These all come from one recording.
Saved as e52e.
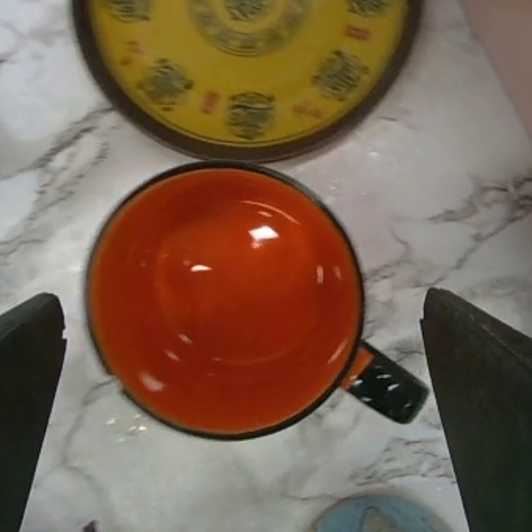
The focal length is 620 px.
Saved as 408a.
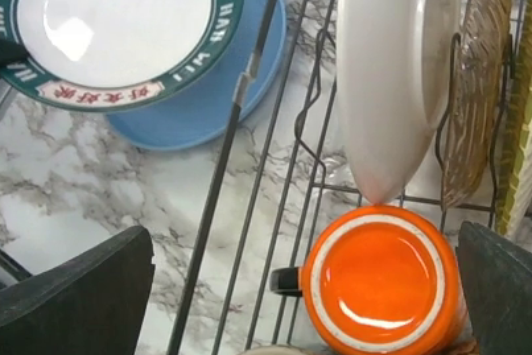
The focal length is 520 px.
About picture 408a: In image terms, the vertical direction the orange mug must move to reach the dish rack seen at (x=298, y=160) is up.
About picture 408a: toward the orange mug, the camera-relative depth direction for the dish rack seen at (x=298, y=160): closer
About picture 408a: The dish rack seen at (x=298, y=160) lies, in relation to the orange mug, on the left side of it in the image.
